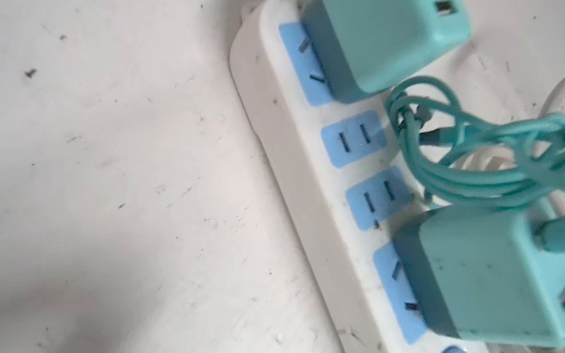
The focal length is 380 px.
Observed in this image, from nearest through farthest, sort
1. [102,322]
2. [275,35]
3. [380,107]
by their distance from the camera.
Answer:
[102,322] < [275,35] < [380,107]

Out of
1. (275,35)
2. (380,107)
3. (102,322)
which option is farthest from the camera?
(380,107)

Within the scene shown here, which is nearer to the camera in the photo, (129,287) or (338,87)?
(129,287)

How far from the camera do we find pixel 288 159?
15.3cm

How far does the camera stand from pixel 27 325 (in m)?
0.107

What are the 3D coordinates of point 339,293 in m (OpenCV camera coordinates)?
(0.021, 0.042, 0.153)

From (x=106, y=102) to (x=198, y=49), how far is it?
4.7 cm

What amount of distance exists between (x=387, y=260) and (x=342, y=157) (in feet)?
0.132

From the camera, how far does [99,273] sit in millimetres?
121

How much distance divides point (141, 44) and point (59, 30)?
2.9 cm

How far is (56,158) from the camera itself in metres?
0.122

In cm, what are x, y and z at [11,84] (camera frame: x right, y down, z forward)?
(-9.0, -2.8, 11.9)

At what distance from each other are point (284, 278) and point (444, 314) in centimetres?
5.9

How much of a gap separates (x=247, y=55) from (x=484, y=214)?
0.099 m

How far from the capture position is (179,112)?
0.150 m

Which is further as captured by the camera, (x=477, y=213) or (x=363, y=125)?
(x=363, y=125)

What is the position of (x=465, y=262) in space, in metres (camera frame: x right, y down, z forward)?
(0.059, 0.026, 0.134)

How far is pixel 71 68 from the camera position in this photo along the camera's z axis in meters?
0.131

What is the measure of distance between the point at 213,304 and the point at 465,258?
0.286 feet

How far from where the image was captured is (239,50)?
0.157 meters

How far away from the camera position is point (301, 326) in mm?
158

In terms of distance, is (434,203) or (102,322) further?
(434,203)

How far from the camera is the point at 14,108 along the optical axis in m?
0.118
